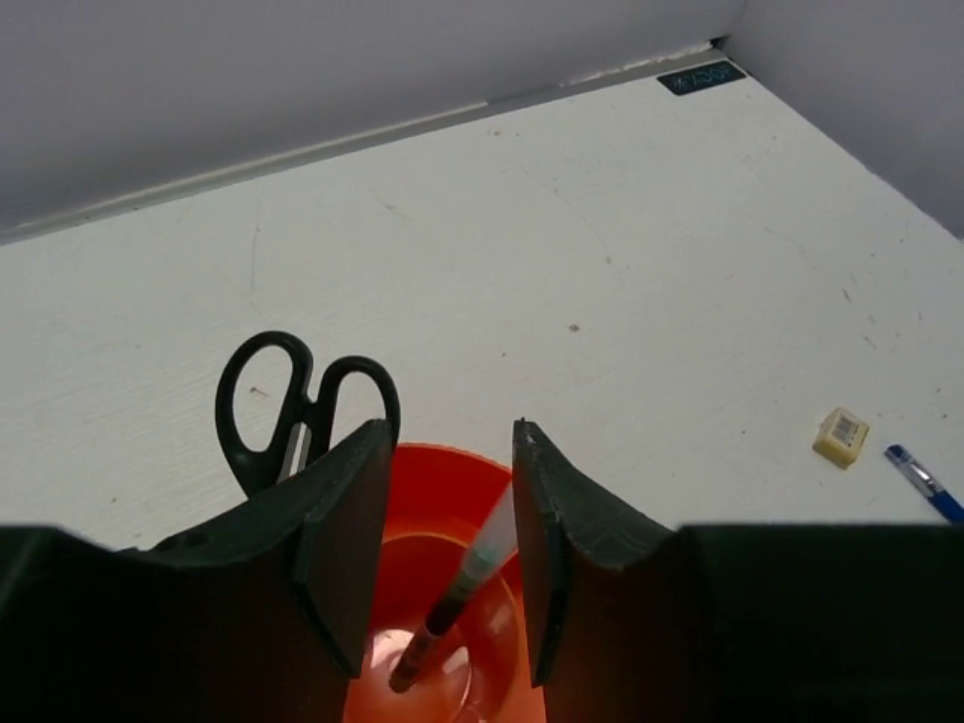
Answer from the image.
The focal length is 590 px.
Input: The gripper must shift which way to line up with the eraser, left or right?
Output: right
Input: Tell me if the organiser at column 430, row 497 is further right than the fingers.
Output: Nope
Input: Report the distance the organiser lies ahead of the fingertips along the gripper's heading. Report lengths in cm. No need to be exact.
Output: 3
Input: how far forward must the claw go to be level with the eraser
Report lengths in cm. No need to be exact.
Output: 12
